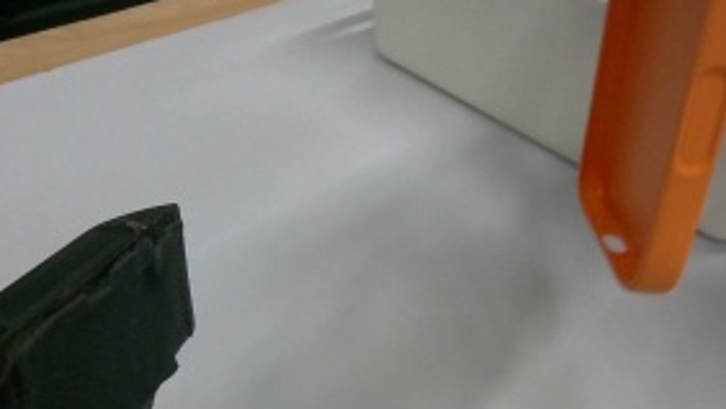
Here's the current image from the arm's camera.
Q1. In three-dimensional space, how far apart are the spot at pixel 608,243 and the case at pixel 485,16, in centimeters?
A1. They're about 17.3 centimeters apart.

Q2. Please tell me the depth of the case at pixel 485,16 as seen from the camera. I need it in centimeters.
A2. 30.3 centimeters from the camera.

Q3. Not the pixel distance, the real one: how far is the spot at pixel 251,86 from the spot at pixel 722,302, in centimeters?
A3. Somewhere around 29.0 centimeters.

Q4. What's the camera depth reading for the spot at pixel 608,243, in centimeters?
A4. It's roughly 17.5 centimeters from the lens.

Q5. i need the depth for the spot at pixel 395,117
I need it in centimeters.
A5. Roughly 34.1 centimeters from the viewpoint.

